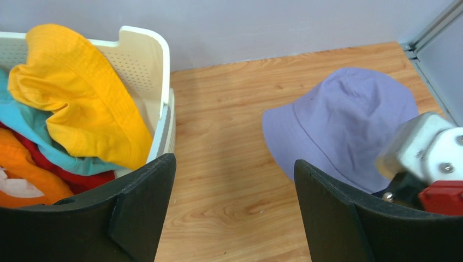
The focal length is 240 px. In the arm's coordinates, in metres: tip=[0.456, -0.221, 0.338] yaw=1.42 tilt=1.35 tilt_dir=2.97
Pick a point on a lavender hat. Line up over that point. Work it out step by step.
Lavender hat: at (332, 130)
Where the gripper would land: (219, 221)
Gap right in the picture: about 0.130 m
Gap up in the picture: about 0.088 m
Picture right, in the arm's axes = (cos(yaw), sin(yaw)) = (cos(1.42), sin(1.42)) = (0.150, 0.989)
Picture up, in the arm's axes = (-sin(yaw), cos(yaw)) = (-0.989, 0.150)
Move = gap right * picture right + gap up * picture up = 0.130 * (0.150, 0.989) + 0.088 * (-0.989, 0.150) = (-0.068, 0.142) m
New position = tip + move = (0.456, -0.221) + (-0.068, 0.142) = (0.388, -0.079) m
Length of the move = sqrt((-0.068)^2 + 0.142^2) = 0.157 m
Lined up to begin with (within 0.02 m)? 0.157 >= 0.02, so no
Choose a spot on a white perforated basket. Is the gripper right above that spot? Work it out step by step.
White perforated basket: at (137, 54)
Where the gripper would land: (219, 221)
Gap right in the picture: about -0.150 m
Gap up in the picture: about 0.234 m
Picture right, in the arm's axes = (cos(yaw), sin(yaw)) = (cos(1.42), sin(1.42)) = (0.150, 0.989)
Picture up, in the arm's axes = (-sin(yaw), cos(yaw)) = (-0.989, 0.150)
Move = gap right * picture right + gap up * picture up = -0.150 * (0.150, 0.989) + 0.234 * (-0.989, 0.150) = (-0.254, -0.113) m
New position = tip + move = (0.456, -0.221) + (-0.254, -0.113) = (0.202, -0.334) m
Length of the move = sqrt((-0.254)^2 + (-0.113)^2) = 0.278 m
Lined up (within 0.02 m)? 0.278 >= 0.02, so no
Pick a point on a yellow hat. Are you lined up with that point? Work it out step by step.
Yellow hat: at (66, 83)
Where the gripper would land: (219, 221)
Gap right in the picture: about -0.246 m
Gap up in the picture: about 0.175 m
Picture right, in the arm's axes = (cos(yaw), sin(yaw)) = (cos(1.42), sin(1.42)) = (0.150, 0.989)
Picture up, in the arm's axes = (-sin(yaw), cos(yaw)) = (-0.989, 0.150)
Move = gap right * picture right + gap up * picture up = -0.246 * (0.150, 0.989) + 0.175 * (-0.989, 0.150) = (-0.210, -0.217) m
New position = tip + move = (0.456, -0.221) + (-0.210, -0.217) = (0.246, -0.438) m
Length of the move = sqrt((-0.210)^2 + (-0.217)^2) = 0.302 m
Lined up (within 0.02 m)? 0.302 >= 0.02, so no
